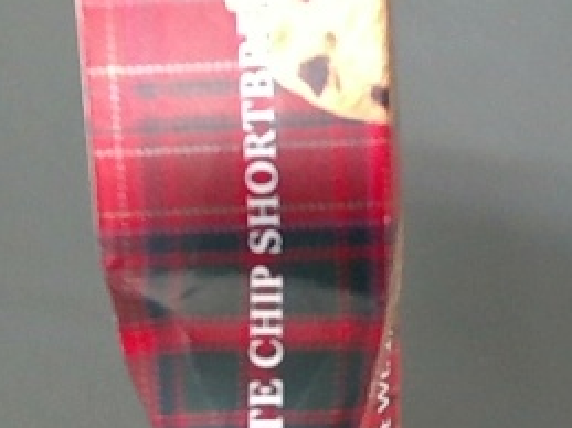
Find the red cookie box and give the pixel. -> (246,226)
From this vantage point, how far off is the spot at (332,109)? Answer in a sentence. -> I'd say 4.3in.
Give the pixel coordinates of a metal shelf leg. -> This image doesn't seem to have a metal shelf leg in it.
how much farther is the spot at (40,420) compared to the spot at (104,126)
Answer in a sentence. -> That's about 16.3in.
